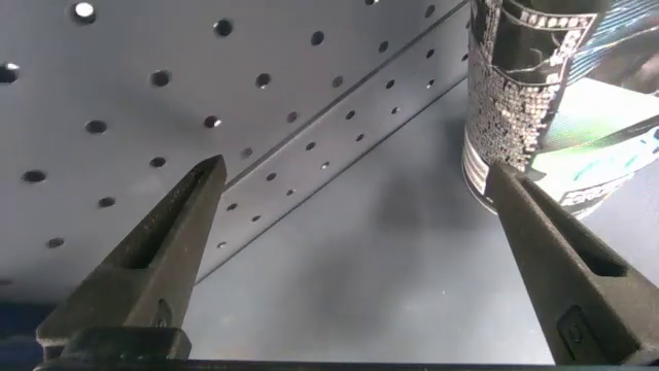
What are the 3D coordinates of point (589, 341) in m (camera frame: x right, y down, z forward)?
(0.059, 0.034, 0.075)

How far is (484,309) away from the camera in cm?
15.8

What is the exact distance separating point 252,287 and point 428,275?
9.6cm

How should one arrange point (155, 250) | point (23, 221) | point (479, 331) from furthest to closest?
point (479, 331) > point (23, 221) > point (155, 250)

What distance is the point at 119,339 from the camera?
2.40 inches

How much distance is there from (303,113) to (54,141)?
88 mm

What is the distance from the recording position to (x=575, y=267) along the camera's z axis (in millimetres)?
80

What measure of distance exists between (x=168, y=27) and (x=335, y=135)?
9.4 centimetres

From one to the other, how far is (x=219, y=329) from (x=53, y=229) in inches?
3.83

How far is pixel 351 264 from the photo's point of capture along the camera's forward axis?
0.593 ft

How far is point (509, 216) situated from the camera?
0.110m

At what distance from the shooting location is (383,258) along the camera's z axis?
0.584ft

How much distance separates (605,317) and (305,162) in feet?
0.436

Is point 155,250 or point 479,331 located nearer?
point 155,250

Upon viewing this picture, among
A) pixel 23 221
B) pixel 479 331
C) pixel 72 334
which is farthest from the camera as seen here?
pixel 479 331

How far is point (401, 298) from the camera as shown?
0.552 feet

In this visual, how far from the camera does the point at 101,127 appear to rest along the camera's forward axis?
0.104m

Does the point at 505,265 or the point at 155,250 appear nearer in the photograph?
the point at 155,250

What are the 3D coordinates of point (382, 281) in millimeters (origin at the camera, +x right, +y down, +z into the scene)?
(28, 47, 173)

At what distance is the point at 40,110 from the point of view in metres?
0.092

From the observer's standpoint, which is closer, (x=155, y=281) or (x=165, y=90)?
(x=155, y=281)

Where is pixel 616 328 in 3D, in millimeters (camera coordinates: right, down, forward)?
(59, 28, 68)

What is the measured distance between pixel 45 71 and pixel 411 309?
16.5cm
